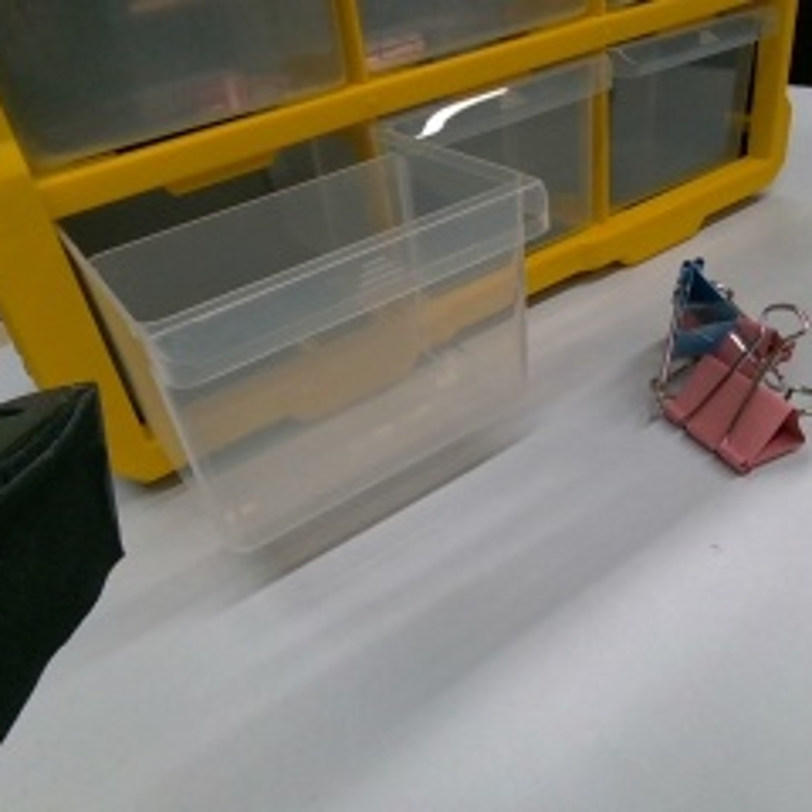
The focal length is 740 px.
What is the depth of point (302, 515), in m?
0.23
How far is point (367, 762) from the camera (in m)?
0.18
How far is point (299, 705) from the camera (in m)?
0.20
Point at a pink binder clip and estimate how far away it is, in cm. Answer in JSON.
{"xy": [739, 414], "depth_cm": 25.2}
